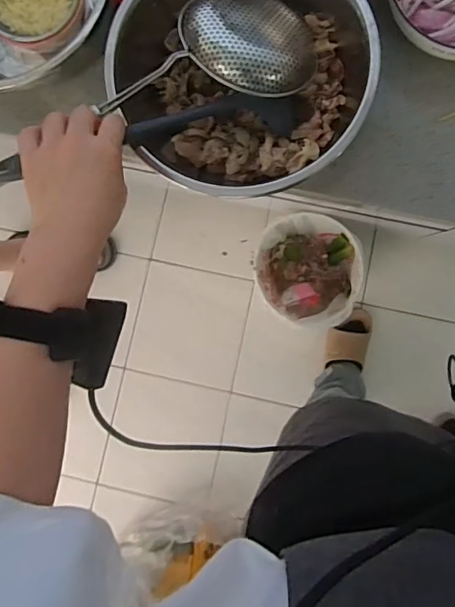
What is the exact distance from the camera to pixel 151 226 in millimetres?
1347

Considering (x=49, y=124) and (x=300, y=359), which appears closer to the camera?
(x=49, y=124)

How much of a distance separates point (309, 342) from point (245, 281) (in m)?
0.24

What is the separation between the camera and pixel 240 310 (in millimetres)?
1341

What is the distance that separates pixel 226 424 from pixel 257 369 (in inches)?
6.23

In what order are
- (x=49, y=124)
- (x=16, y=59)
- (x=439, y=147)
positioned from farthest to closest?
(x=16, y=59), (x=439, y=147), (x=49, y=124)

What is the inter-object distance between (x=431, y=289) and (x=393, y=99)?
845 mm

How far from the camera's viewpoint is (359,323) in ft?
4.04

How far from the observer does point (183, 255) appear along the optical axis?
1.35m

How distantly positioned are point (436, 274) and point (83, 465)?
1047 millimetres

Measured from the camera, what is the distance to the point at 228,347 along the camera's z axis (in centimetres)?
136.0

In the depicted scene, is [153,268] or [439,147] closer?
[439,147]

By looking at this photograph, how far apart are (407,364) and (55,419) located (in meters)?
1.09

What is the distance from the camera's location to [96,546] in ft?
0.99

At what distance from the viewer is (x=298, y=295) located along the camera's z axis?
1.07 meters

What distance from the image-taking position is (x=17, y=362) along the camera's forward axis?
1.153 ft

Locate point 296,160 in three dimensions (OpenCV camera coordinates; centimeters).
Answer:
(7.5, -15.7, 49.3)

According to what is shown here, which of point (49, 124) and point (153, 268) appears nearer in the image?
point (49, 124)

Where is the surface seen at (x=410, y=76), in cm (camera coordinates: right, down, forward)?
(20.9, -25.9, 48.2)

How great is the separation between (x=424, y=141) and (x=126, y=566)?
3.888 feet

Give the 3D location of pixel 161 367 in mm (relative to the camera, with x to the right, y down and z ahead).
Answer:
(-168, 156, 1392)

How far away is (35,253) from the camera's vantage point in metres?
0.37

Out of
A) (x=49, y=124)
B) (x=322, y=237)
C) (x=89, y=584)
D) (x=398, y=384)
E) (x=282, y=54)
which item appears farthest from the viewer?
(x=398, y=384)
